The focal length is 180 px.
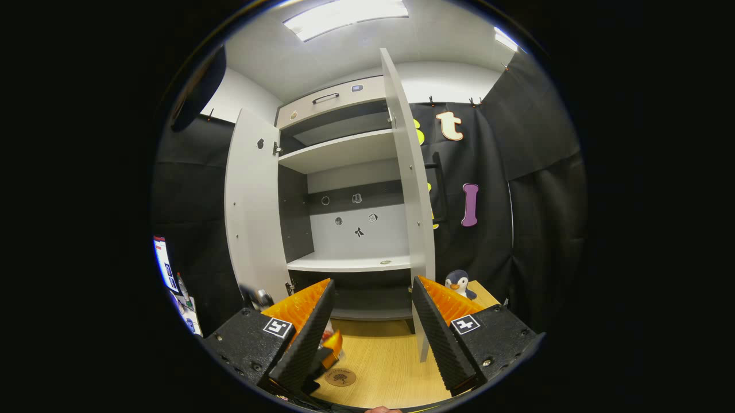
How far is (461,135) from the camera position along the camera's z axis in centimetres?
84.9

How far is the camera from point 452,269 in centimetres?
91.7

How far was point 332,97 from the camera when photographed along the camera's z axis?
1.702 ft

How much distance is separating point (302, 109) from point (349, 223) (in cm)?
67.0

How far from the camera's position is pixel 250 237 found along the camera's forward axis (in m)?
0.467

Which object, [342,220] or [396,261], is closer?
[396,261]

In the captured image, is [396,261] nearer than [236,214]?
No

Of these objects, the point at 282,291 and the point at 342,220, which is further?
the point at 342,220

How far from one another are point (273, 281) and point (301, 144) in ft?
2.477

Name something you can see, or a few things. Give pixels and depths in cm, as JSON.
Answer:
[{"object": "toy penguin", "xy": [459, 283], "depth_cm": 51.6}]

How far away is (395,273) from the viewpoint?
80.4 cm

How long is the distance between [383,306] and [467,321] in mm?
632

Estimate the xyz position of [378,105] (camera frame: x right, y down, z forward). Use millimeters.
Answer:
(42, -507, 523)

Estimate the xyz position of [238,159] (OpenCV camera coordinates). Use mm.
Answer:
(-415, -222, 391)

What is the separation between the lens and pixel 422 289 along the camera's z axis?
121mm

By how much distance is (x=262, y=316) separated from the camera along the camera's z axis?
0.227 ft

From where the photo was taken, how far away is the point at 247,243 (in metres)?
0.446

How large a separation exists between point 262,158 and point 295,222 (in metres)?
0.361
